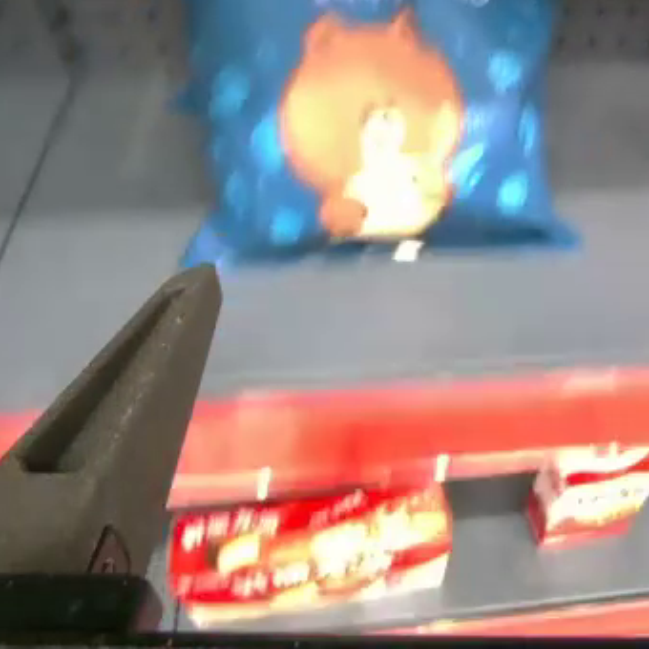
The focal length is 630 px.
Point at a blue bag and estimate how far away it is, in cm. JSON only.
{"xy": [369, 60], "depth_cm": 30.0}
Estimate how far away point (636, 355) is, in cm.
29.9
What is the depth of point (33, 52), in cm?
44.4
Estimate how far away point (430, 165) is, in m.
0.34
